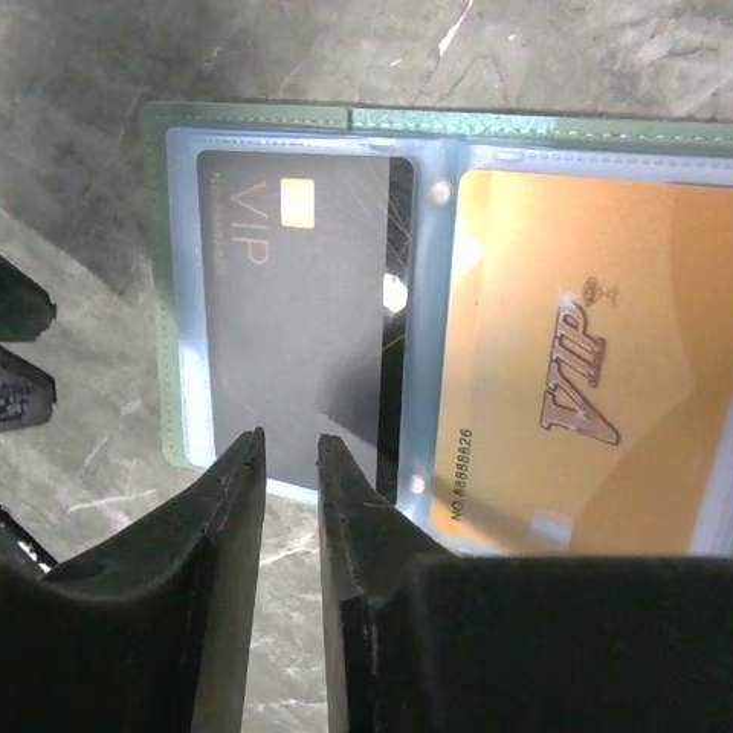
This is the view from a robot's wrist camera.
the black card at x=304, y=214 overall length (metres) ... 0.09
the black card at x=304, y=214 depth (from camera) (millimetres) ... 154
